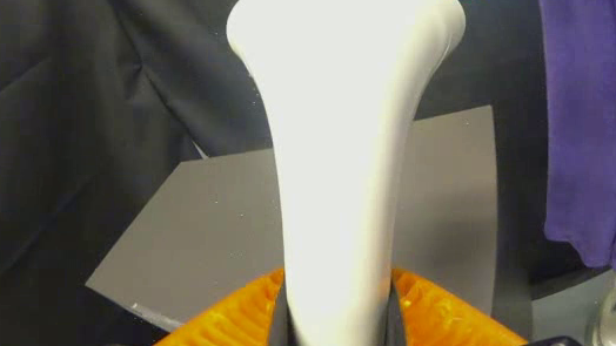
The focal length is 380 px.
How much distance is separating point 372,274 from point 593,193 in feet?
0.932

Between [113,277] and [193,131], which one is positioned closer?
[113,277]

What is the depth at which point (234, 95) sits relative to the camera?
41.18 inches

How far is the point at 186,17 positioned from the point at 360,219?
1.000 metres

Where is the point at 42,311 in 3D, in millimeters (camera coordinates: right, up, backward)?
(-707, -471, -792)

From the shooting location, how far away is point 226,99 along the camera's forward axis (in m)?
1.064

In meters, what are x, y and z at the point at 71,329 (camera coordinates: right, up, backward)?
(-0.660, -0.546, -0.848)

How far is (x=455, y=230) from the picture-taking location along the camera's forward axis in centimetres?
28.4

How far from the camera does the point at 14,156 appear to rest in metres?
0.778

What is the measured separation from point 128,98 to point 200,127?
238 mm

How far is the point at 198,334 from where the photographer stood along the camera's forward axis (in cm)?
9.6

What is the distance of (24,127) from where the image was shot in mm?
794

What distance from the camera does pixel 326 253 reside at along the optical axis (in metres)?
0.116

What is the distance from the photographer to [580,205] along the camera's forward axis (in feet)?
0.992

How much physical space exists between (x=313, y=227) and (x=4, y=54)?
1.056 meters

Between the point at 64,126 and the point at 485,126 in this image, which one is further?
the point at 64,126

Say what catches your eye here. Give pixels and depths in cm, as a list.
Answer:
- steamer (340, 137): 11.3 cm

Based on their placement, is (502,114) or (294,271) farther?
(502,114)
